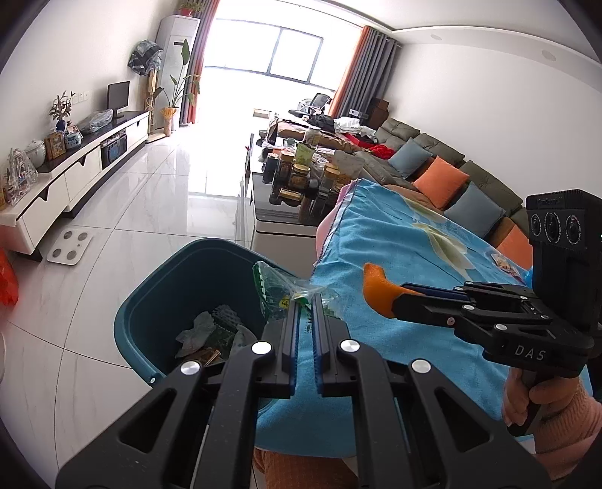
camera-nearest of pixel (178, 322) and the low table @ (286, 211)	pixel (178, 322)
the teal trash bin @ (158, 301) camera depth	0.234 meters
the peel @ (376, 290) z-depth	0.150 meters
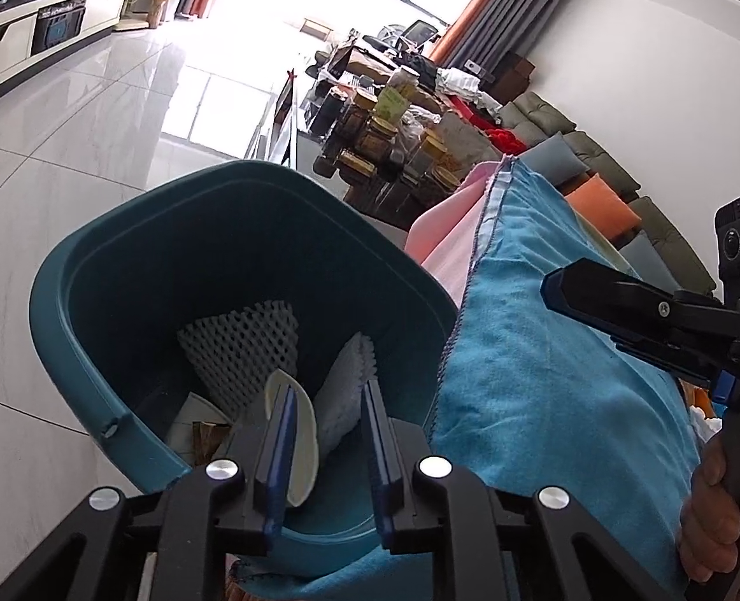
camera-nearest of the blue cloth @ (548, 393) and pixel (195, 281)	the blue cloth @ (548, 393)
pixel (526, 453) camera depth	0.120 meters
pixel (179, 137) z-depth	1.413 meters
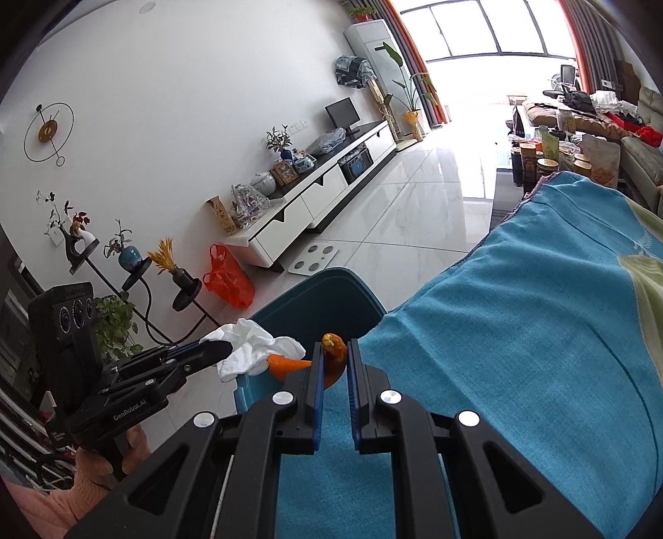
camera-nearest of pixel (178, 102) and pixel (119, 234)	pixel (119, 234)
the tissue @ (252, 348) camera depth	0.177 meters
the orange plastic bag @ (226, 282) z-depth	1.548 meters
